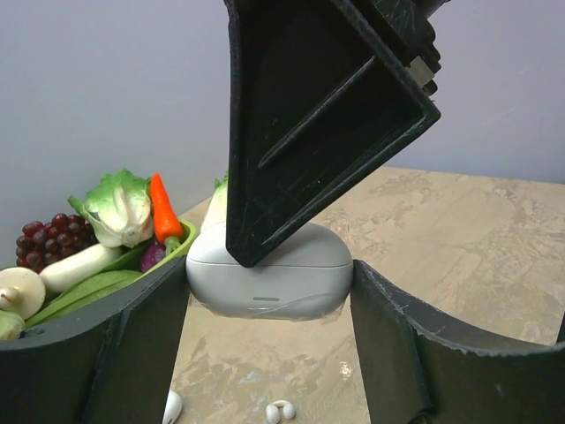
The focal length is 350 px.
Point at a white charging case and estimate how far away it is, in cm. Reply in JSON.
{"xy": [301, 283], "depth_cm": 12.8}
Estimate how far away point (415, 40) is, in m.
0.10
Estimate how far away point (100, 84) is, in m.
0.63
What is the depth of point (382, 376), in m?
0.10
